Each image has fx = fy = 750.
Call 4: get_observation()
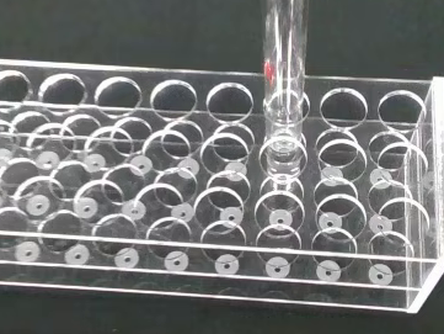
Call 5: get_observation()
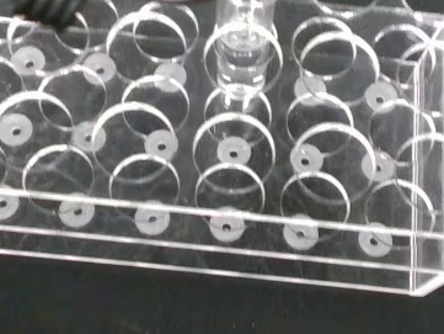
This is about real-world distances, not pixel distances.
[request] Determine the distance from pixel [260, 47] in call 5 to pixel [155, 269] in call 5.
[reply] Roughly 3.0 inches
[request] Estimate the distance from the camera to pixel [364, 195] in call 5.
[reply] Roughly 9.7 inches
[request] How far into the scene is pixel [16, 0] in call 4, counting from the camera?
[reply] Roughly 17.3 inches
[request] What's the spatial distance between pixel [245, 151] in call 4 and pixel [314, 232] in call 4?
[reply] Roughly 2.2 inches
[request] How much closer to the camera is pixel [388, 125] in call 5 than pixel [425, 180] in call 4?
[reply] 2.2 inches
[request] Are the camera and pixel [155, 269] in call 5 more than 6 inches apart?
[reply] Yes
